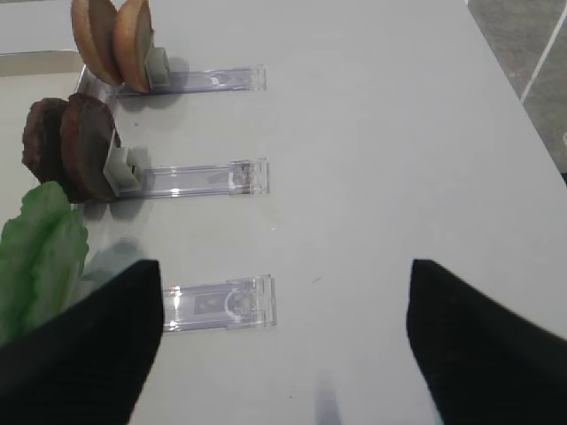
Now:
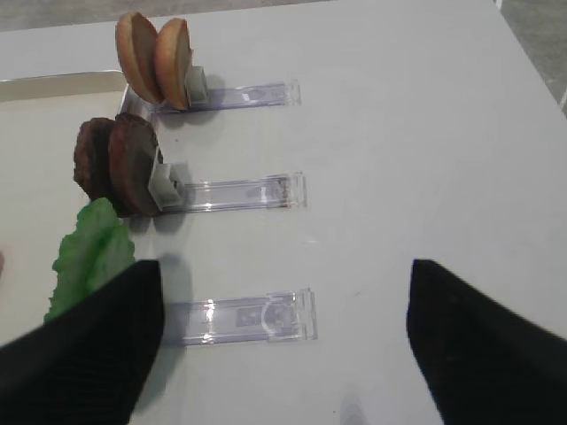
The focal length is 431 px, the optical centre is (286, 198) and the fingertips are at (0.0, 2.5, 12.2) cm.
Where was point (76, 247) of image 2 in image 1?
[20, 232]
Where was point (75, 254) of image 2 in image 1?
[19, 240]
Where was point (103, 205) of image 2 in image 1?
[52, 189]
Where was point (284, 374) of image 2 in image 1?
[244, 360]
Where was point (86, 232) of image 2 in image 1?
[32, 217]
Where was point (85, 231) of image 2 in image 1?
[31, 216]
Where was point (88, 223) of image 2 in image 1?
[34, 207]
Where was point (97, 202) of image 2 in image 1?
[46, 185]
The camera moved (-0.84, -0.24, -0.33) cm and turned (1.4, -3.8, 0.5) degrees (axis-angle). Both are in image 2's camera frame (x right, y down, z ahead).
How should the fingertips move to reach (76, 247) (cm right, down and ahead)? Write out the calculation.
Same point in image 1: (20, 232)
Lens distortion: small
Without the rotation = (20, 232) rotated by (-1.4, 3.8, -0.5) degrees = (58, 243)
Disparity in x = 58 - 76 = -18 px
Pixels from centre = 58 - 286 = -228 px
Depth = (focal length × move right - pixels from centre × move ahead) / disparity = (431 × (-0.84) - (-228) × (-0.33)) / (-18) = (-362.04 - 75.24) / (-18) = -437.28 / (-18) = 24.3 cm
Right of the camera ≈ -11.7 cm
Down from the camera ≈ 2.7 cm
Offset = (right, down, depth) - fingertips = (-11.7, 2.7, 24.3) - (0.0, 2.5, 12.2) = (-11.7, 0.2, 12.1) cm
Between the fingers? no
